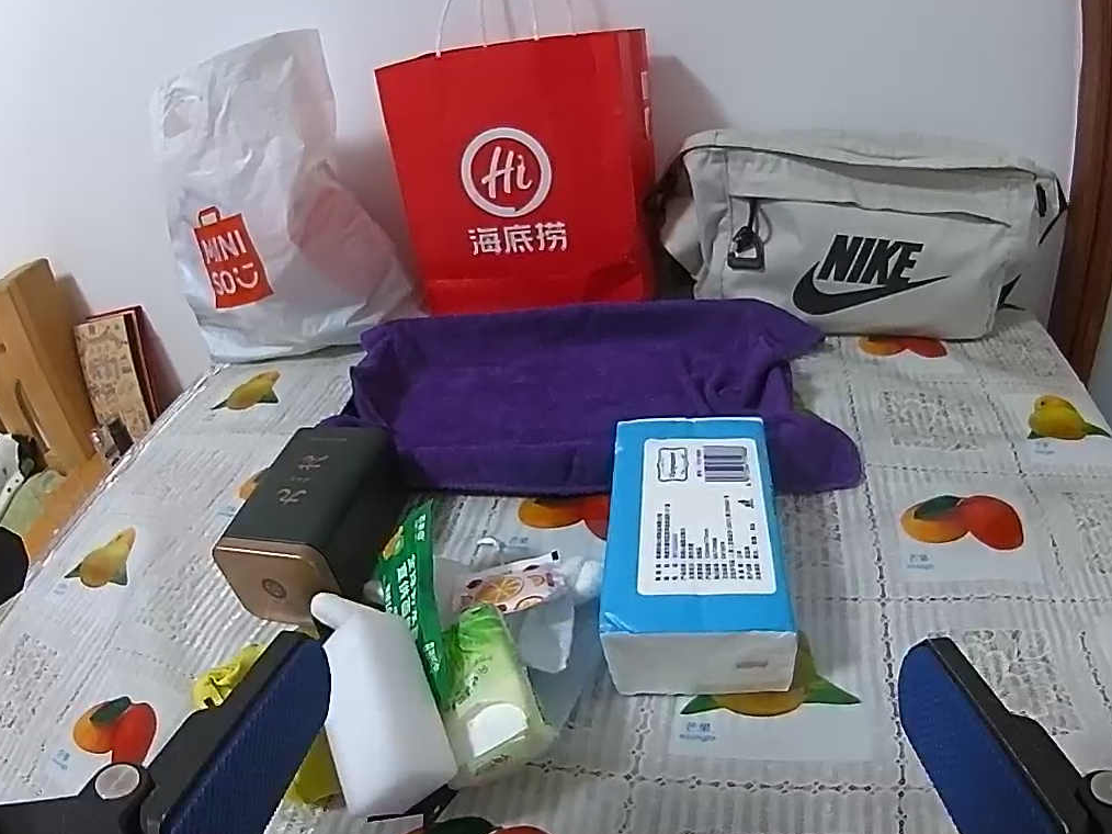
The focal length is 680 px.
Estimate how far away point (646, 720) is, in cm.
30.9
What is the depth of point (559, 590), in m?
0.343
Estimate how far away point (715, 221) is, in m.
0.586
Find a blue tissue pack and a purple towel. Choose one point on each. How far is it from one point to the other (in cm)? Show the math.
Blue tissue pack: at (695, 583), depth ≈ 30.5 cm
Purple towel: at (512, 405), depth ≈ 53.5 cm
Difference across the image ≈ 15.2 cm
Depth difference = 53.5 - 30.5 = 23.0 cm
Distance = sqrt(difference across the image^2 + depth difference^2) = sqrt(15.2^2 + 23.0^2) = 27.6 cm
